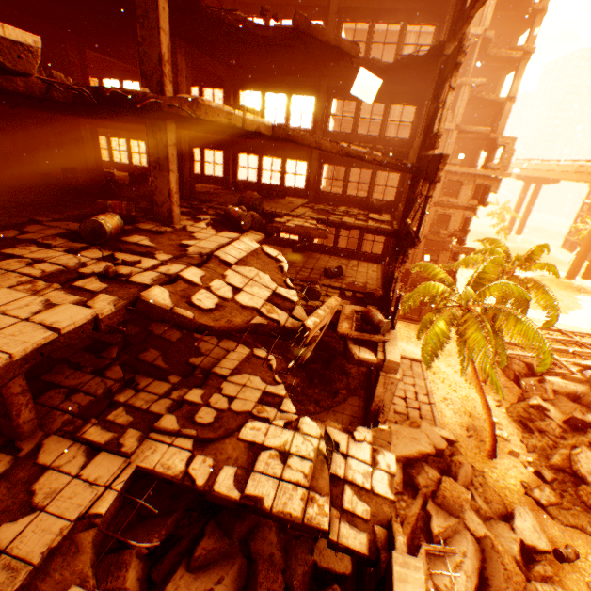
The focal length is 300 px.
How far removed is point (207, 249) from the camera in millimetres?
7100

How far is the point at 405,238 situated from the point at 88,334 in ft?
30.9

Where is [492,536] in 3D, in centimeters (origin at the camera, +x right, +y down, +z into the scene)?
(777, 952, 1175)

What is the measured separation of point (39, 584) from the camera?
3.98 meters

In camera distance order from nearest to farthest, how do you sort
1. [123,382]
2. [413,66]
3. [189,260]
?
[189,260]
[123,382]
[413,66]

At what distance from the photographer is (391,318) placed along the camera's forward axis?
408 inches

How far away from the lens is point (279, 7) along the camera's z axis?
46.7 feet

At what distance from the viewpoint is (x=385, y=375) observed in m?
9.03

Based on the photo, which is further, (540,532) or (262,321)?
(540,532)

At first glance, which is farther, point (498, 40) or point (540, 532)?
point (498, 40)

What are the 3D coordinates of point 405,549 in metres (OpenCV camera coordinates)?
(1.77, 4.09, 4.81)

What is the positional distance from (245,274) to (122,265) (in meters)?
2.38

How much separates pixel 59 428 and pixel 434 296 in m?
17.2

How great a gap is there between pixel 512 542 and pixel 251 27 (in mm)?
22094

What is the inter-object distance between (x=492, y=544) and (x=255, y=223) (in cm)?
1518

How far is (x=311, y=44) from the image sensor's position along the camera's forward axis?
10.2m

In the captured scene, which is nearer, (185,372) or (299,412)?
(185,372)

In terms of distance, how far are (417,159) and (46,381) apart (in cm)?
1299

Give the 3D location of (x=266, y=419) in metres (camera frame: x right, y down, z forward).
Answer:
(-0.66, 2.85, 6.91)

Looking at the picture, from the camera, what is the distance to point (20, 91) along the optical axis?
3898 millimetres

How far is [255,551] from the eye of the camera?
6156 mm

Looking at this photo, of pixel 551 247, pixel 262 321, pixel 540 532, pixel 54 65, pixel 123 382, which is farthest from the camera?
pixel 551 247

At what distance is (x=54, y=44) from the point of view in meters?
11.9
